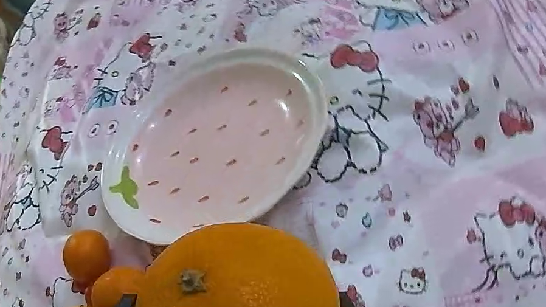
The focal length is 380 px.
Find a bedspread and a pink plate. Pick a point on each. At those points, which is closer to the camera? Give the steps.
Bedspread: at (515, 194), depth ~ 18.5 cm
Pink plate: at (214, 153), depth ~ 31.1 cm
Comparison: 18.5 < 31.1
Closer to the camera: bedspread
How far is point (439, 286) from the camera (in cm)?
17.3
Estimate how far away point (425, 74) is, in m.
0.244
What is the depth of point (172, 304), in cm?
8.9
